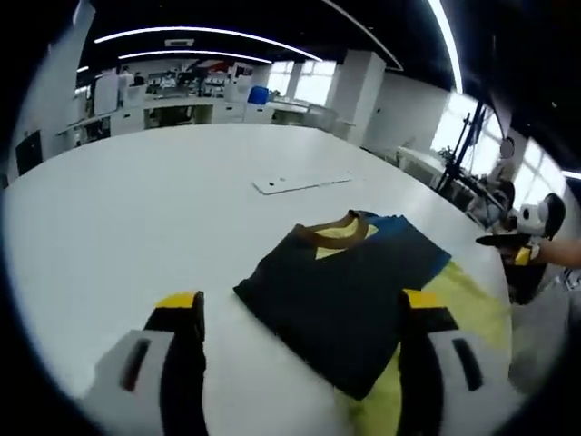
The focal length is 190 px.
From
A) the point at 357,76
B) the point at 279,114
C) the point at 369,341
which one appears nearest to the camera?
the point at 369,341

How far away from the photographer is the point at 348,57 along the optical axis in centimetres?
339.3

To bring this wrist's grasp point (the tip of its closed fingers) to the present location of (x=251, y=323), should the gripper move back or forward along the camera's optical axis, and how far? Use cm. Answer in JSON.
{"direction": "forward", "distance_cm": 2.1}

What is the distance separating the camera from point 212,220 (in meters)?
0.242

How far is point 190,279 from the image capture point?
0.162 meters

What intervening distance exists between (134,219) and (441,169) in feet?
8.383

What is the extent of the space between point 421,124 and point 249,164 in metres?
4.931

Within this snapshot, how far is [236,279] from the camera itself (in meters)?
0.180

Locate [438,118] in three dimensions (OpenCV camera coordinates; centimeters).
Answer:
(333.5, -228.4, 327.0)

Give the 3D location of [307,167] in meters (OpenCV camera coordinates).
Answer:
(0.021, -0.119, 0.486)

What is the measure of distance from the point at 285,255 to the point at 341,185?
287mm

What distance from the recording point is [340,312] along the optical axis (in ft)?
0.539

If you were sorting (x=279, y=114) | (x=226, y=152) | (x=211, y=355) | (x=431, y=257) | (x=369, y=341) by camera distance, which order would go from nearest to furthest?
1. (x=211, y=355)
2. (x=369, y=341)
3. (x=431, y=257)
4. (x=226, y=152)
5. (x=279, y=114)

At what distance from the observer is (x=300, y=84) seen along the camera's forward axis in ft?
17.426

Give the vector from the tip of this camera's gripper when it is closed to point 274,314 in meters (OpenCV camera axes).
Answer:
(-0.019, 0.039, 0.028)

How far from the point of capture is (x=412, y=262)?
0.821 feet

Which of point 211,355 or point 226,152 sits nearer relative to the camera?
point 211,355

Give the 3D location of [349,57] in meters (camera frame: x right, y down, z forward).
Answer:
(1.207, -3.774, 3.375)

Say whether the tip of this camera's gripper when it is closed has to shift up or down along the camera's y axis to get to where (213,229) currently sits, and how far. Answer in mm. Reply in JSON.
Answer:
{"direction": "up", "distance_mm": 30}

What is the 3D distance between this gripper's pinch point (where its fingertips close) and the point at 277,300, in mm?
53

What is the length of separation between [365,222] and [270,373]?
27.2cm

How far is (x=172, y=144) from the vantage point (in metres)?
0.442

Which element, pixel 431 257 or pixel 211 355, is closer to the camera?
pixel 211 355

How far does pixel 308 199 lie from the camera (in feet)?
1.150

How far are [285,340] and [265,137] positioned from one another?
2.156 ft

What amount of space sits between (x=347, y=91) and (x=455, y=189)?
11.249 feet

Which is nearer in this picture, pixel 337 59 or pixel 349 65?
pixel 349 65
